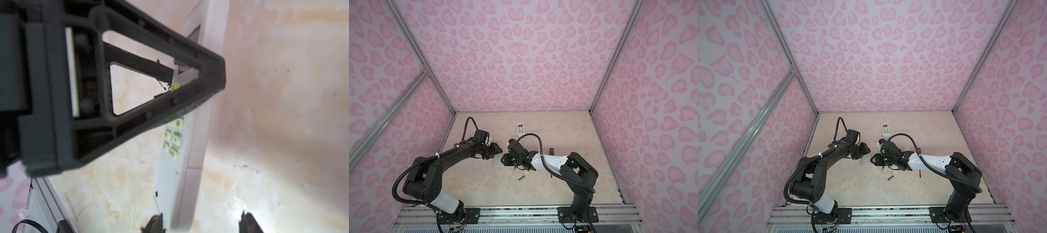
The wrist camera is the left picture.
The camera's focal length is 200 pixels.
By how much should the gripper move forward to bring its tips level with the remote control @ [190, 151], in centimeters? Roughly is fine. 2 cm or so.
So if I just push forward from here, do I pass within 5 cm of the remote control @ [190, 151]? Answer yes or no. Yes
